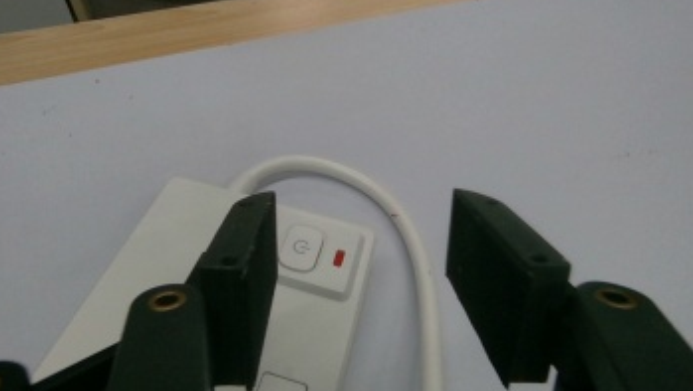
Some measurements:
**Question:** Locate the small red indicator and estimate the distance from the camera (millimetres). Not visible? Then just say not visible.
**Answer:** column 338, row 257, 153 millimetres

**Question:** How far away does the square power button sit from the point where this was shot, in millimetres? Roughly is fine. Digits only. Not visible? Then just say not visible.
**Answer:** 154

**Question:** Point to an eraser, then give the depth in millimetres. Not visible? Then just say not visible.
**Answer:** not visible

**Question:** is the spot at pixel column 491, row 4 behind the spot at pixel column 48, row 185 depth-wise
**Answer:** yes

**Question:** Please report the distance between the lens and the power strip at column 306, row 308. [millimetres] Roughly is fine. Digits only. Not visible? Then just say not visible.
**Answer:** 141

